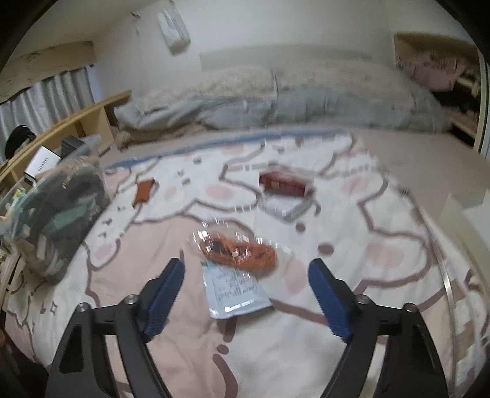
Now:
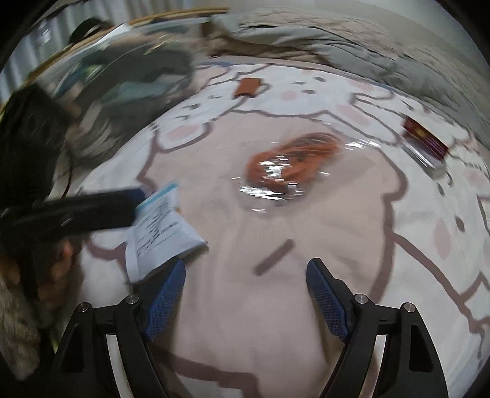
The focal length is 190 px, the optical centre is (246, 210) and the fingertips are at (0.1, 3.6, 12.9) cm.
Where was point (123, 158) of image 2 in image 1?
[73, 276]
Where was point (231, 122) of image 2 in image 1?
[130, 237]
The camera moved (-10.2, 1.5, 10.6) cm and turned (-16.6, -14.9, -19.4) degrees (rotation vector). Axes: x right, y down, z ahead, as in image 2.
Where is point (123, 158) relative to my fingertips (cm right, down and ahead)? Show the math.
Same point in image 1: (73, 276)
Lens distortion: too large to triangulate
Depth ≈ 23.2 cm
Right of the camera ≈ -18.4 cm
Down from the camera ≈ -7.8 cm
Offset = (right, down, depth) - fingertips = (-18.4, -7.8, 23.2) - (0.1, 3.6, 12.9) = (-18.5, -11.4, 10.3) cm
Is that point where the fingertips would close? no
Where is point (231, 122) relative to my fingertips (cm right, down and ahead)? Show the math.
Same point in image 1: (130, 237)
Lens distortion: too large to triangulate
Depth ≈ 24.9 cm
Right of the camera ≈ -2.2 cm
Down from the camera ≈ -12.6 cm
Offset = (right, down, depth) - fingertips = (-2.2, -12.6, 24.9) - (0.1, 3.6, 12.9) = (-2.3, -16.2, 12.0) cm
Is that point where the fingertips would close? no
